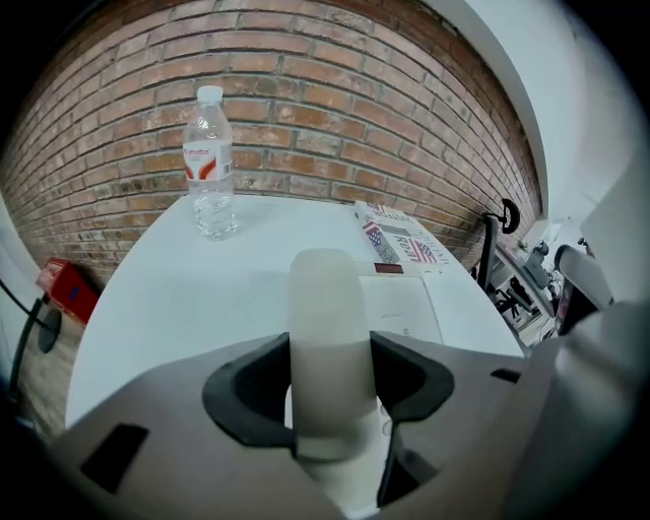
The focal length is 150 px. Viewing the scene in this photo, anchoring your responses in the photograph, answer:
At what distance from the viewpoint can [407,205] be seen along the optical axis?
533 millimetres

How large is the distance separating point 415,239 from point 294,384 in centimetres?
37.0

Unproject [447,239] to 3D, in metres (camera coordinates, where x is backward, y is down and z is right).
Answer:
(-0.741, -0.114, 0.687)

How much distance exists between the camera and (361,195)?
468 millimetres

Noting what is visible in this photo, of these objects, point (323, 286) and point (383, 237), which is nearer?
point (323, 286)

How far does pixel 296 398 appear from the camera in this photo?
0.268ft

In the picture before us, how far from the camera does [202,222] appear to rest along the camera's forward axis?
0.205m

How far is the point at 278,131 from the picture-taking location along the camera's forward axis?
0.297 metres

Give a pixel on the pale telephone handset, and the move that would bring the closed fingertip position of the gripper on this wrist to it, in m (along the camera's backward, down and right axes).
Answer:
[325, 305], offset (0.005, -0.021, -0.009)

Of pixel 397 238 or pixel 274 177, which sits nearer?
pixel 397 238

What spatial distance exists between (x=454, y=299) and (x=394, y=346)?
0.995 ft

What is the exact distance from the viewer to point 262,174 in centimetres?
36.0

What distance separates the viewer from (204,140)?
129mm

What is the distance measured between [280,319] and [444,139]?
68.5 centimetres

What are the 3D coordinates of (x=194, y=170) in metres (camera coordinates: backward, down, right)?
(-0.144, -0.115, -0.170)

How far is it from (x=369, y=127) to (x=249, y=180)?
0.351 meters

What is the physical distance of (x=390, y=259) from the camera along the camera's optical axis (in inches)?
10.98

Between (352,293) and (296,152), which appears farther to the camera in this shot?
(296,152)
